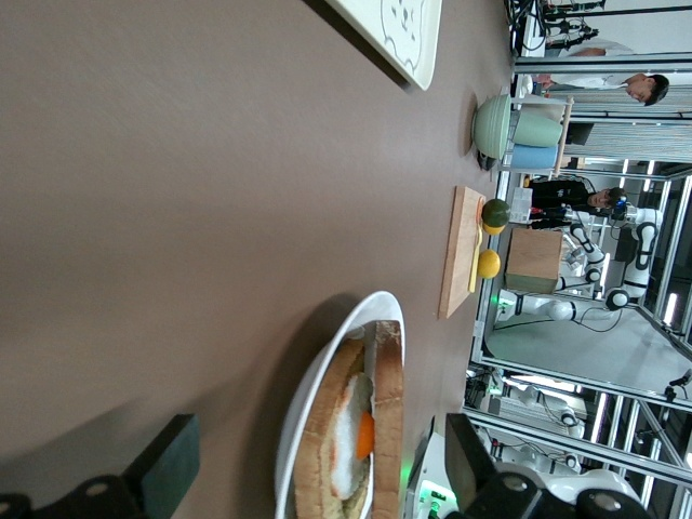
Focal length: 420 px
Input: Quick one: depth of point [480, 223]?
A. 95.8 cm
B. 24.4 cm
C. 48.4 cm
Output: A. 95.8 cm
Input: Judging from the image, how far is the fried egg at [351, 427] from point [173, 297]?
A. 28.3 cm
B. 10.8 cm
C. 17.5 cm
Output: C. 17.5 cm
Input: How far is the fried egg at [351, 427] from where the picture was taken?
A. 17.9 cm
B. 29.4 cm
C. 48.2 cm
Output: B. 29.4 cm
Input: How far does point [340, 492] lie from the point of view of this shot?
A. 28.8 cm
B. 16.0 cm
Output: A. 28.8 cm
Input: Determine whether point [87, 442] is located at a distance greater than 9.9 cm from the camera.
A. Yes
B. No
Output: A. Yes
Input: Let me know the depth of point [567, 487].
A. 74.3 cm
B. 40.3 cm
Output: A. 74.3 cm
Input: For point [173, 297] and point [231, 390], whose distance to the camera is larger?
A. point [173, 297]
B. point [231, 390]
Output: B. point [231, 390]
